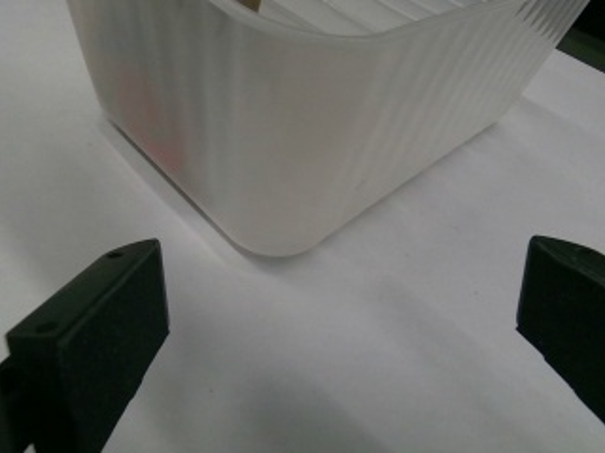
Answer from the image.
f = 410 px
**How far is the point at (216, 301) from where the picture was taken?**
15.2 centimetres

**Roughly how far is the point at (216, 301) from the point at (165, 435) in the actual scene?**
4.7 centimetres

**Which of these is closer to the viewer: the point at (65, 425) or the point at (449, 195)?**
the point at (65, 425)

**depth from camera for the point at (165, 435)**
12.0 centimetres

